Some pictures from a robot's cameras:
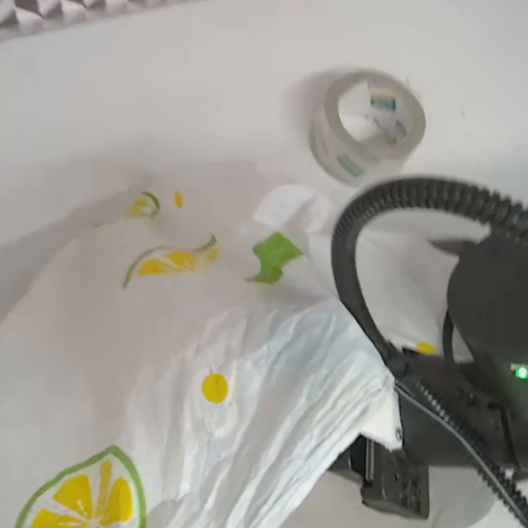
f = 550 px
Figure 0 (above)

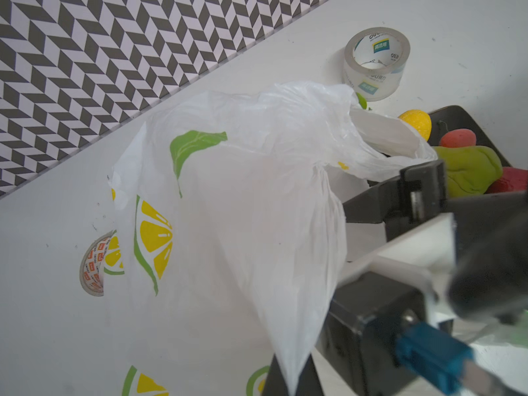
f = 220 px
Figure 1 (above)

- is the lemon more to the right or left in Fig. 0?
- left
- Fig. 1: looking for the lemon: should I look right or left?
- right
